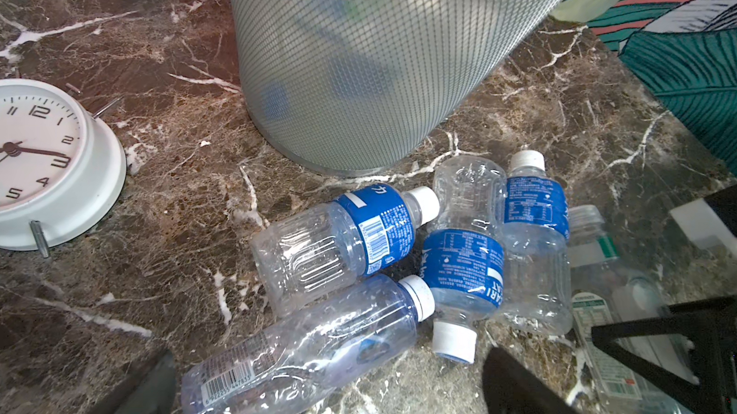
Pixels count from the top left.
The sideways correction needed to align the end effector with the blue label at (463, 257) is 0.11m to the right.
Relative to my fingers, the barcode at (371, 228) is on my right.
The range from the camera to the white clock at (10, 159) is 0.22m.
In the photo, the white clock at (10, 159) is found to the left of the gripper.
In the gripper's forward direction, the gap from the tips to the barcode at (371, 228) measures 0.13m.
Along the tool axis, the blue label at (463, 257) sits beyond the tool tip by 0.13m.
